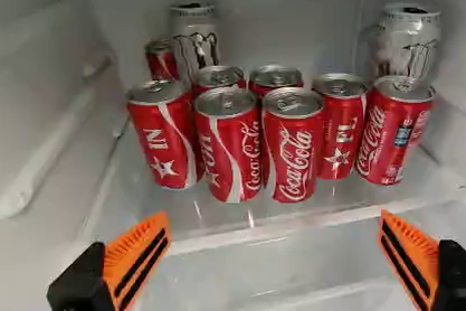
To pick up the foremost red can @ column 293, row 148, how wide is it across?
=> 1.9 inches
The foremost red can @ column 293, row 148 — real length?
=> 4.4 inches
How far is the fridge shelf @ column 273, row 227 to the foremost red can @ column 293, row 148?
=> 3.2 inches
Tell me the distance from the viewpoint to the fridge shelf @ column 273, row 227.
=> 9.9 inches
